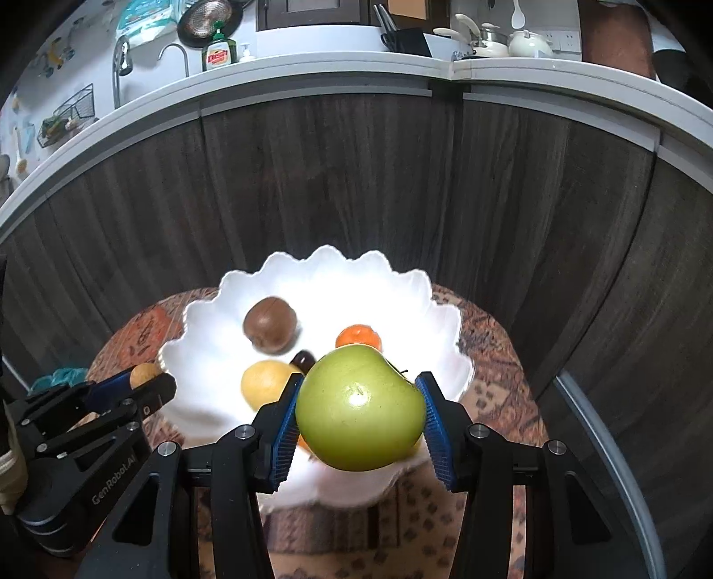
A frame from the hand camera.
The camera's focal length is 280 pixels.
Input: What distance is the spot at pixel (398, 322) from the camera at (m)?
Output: That's 0.291 m.
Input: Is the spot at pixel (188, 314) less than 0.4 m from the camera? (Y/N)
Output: Y.
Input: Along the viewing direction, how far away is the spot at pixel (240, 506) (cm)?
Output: Roughly 4.3 cm from the viewpoint.
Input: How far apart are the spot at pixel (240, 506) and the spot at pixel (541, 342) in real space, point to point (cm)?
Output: About 42.3 cm.
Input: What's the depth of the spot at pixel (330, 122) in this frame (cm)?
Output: The depth is 39.5 cm.
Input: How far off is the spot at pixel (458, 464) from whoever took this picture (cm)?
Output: Roughly 6.0 cm from the viewpoint.
